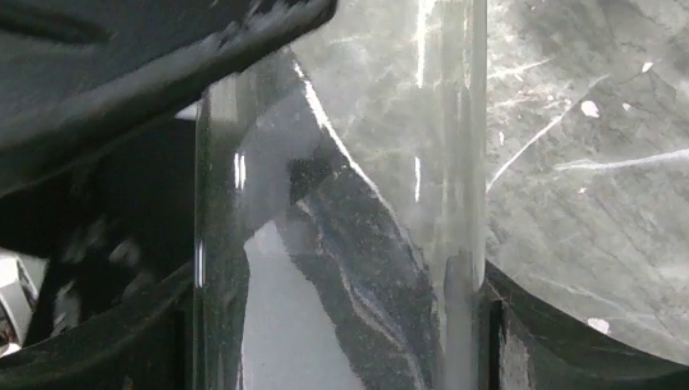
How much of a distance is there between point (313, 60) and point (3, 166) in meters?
0.049

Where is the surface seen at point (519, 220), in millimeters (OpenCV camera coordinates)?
(89, 13, 276)

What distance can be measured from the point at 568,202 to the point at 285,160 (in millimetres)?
196

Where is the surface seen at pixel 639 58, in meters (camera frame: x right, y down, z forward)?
(0.117, -0.054, 0.212)

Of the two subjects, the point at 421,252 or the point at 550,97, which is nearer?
the point at 421,252

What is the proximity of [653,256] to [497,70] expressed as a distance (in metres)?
0.108

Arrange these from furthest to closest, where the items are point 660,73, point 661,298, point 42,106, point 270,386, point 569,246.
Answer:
point 569,246, point 661,298, point 660,73, point 270,386, point 42,106

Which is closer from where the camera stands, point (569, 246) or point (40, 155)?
point (40, 155)

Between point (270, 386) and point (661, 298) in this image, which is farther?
point (661, 298)

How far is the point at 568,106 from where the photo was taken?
0.785 feet

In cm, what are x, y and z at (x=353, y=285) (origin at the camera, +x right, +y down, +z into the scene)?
(0.2, 1.5, 9.5)

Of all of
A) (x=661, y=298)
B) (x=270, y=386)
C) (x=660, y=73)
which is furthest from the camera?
(x=661, y=298)

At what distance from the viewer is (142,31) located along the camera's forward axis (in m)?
0.074

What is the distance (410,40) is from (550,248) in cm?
20.2

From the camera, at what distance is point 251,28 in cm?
7.6

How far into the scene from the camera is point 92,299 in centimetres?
16.0

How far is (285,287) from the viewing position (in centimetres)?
9.5

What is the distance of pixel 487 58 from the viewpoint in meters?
0.259

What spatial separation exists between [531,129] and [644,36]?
6.4 centimetres

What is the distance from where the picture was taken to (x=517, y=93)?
0.254 metres

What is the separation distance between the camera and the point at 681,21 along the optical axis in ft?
0.647

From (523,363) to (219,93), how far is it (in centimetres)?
6.7

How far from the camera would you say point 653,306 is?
240mm
